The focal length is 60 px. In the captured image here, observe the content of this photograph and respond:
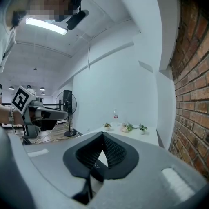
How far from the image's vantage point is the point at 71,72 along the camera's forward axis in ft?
7.145

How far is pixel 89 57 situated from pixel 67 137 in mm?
2481

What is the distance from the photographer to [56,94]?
4.040 metres

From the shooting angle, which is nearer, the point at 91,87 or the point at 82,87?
the point at 91,87

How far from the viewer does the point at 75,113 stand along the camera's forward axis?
2020mm

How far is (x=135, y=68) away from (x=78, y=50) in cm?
265.4

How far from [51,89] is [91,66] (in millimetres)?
4585

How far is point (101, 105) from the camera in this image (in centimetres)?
125.7

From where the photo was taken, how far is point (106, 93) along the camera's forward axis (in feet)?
3.855

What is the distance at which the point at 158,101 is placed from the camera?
0.556 m

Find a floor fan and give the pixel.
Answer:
[70, 108]

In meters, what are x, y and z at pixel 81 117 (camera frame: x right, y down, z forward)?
(-0.687, 0.400, 1.757)

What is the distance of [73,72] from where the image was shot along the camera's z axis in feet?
6.802

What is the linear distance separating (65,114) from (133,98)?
35.33 inches

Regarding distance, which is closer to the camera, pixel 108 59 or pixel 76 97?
pixel 108 59

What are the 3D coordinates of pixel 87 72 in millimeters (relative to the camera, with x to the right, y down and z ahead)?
(-474, -898, 1566)

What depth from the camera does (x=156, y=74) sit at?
54.7 cm
